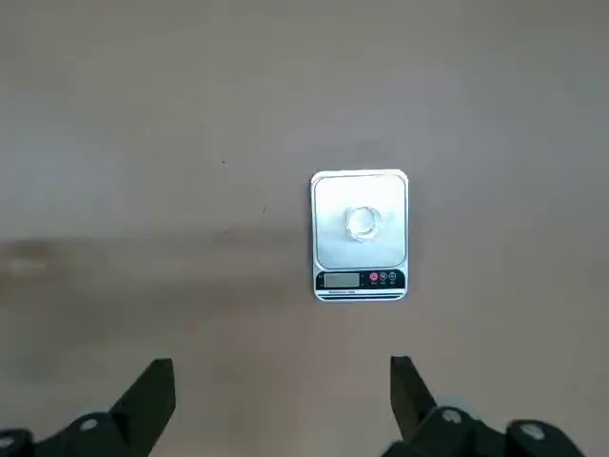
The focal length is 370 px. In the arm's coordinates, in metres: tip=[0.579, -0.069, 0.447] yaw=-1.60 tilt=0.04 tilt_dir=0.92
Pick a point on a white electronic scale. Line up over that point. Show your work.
White electronic scale: pixel (344, 253)
Spot straight below the gripper: (309, 238)
Gap right in the image ≈ 0.054 m
Gap up in the image ≈ -0.019 m
Image right, in the arm's axes = (cos(yaw), sin(yaw)) = (cos(-1.60), sin(-1.60)) = (-0.029, -1.000)
Image up, in the arm's axes = (-sin(yaw), cos(yaw)) = (1.000, -0.029)
Move = gap right × image right + gap up × image up = 0.054 × (-0.029, -1.000) + (-0.019) × (1.000, -0.029) = (-0.021, -0.053) m
New position = tip + move = (0.579, -0.069) + (-0.021, -0.053) = (0.558, -0.122) m
Length of the move = √((-0.021)² + (-0.053)²) = 0.057 m
Lined up before moving (within 0.02 m)? 0.057 ≥ 0.02, so no
